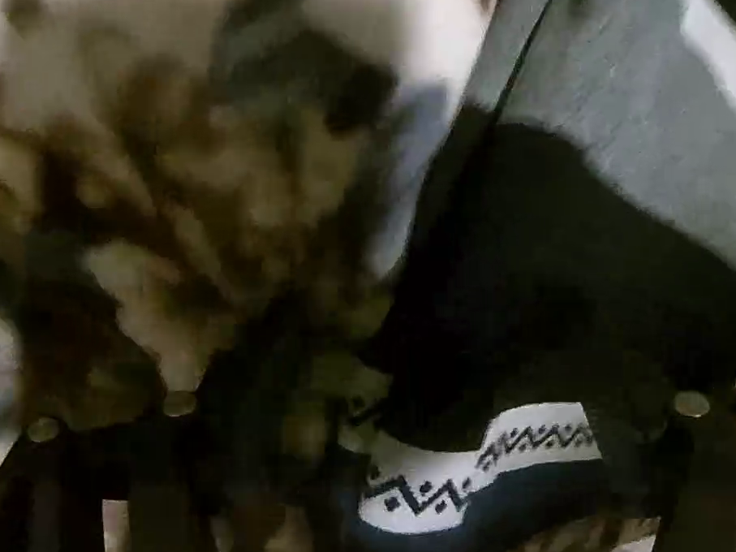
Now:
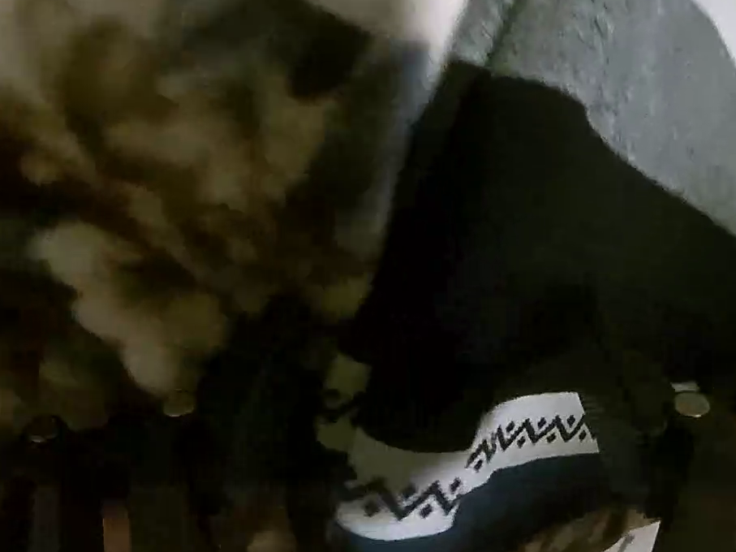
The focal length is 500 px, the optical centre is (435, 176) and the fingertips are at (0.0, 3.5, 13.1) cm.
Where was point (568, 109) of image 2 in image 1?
[569, 149]
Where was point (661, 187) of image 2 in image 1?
[654, 217]
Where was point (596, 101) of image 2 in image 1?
[595, 140]
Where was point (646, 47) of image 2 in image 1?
[643, 87]
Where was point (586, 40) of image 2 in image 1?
[587, 85]
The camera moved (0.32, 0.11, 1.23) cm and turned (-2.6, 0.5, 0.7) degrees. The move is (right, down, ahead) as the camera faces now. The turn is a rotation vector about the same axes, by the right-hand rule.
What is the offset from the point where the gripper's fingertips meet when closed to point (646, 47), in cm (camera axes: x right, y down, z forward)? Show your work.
Same point in image 1: (643, 87)
Lens distortion: too large to triangulate
Depth ≈ 14.0 cm
Right of the camera ≈ 6.4 cm
Down from the camera ≈ -3.9 cm
From the fingertips = (right, down, depth) − fingertips = (6.4, -3.9, 14.0) − (0.0, 3.5, 13.1) = (6.4, -7.4, 0.9) cm
Between the fingers? no
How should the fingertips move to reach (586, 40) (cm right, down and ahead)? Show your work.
Same point in image 1: (587, 85)
Lens distortion: too large to triangulate
Depth ≈ 12.4 cm
Right of the camera ≈ 4.0 cm
Down from the camera ≈ -3.6 cm
From the fingertips = (right, down, depth) − fingertips = (4.0, -3.6, 12.4) − (0.0, 3.5, 13.1) = (4.0, -7.1, -0.7) cm
Between the fingers? no
